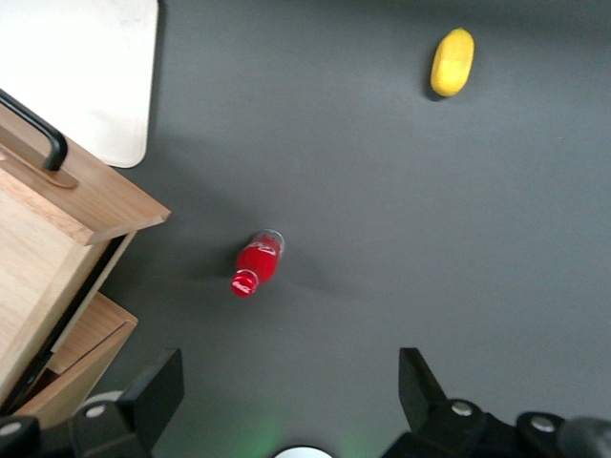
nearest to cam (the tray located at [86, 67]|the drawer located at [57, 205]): the drawer
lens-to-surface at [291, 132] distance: 56.8 centimeters
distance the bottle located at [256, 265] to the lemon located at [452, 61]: 37.8 centimeters
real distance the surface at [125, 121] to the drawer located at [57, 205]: 33.7 centimeters
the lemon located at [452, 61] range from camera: 49.5 centimeters
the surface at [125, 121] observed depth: 56.8 centimeters
